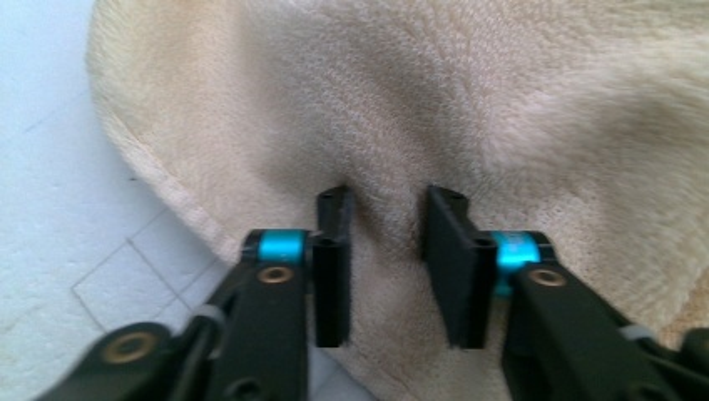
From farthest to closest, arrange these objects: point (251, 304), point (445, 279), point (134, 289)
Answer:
point (134, 289), point (445, 279), point (251, 304)

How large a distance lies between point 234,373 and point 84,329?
0.078 m

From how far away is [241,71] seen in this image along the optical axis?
0.377 ft

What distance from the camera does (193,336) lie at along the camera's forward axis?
59mm

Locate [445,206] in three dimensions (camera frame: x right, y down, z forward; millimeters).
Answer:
(22, 1, 90)

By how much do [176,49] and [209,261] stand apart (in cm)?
6.7

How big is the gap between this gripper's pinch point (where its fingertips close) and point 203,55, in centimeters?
8.0

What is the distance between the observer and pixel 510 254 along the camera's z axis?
76mm

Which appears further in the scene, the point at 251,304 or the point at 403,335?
the point at 403,335

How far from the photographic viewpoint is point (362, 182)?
0.101m

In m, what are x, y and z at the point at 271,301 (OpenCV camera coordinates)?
(-0.015, 0.018, 0.064)

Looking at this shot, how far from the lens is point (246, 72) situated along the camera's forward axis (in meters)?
0.114

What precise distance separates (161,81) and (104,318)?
7.0 centimetres

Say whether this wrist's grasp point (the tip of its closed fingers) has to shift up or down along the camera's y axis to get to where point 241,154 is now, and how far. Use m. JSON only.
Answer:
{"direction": "up", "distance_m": 0.021}

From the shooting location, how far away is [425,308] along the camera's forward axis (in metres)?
0.092

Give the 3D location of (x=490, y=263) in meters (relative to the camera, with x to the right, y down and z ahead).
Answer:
(0.027, 0.013, 0.073)

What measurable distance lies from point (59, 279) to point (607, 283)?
0.153 m

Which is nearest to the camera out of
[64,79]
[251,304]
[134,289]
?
[251,304]

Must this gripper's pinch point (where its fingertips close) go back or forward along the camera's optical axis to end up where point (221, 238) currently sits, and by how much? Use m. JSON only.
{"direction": "back", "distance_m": 0.018}

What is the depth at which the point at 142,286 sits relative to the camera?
0.105m

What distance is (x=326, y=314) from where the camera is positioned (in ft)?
0.244

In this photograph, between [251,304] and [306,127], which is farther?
[306,127]

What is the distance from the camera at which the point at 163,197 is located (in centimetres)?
10.1

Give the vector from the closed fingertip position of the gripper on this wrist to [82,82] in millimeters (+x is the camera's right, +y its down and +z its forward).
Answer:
(-107, -50, 16)

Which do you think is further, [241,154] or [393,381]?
[241,154]

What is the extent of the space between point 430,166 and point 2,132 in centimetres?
14.2

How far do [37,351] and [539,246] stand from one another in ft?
0.431
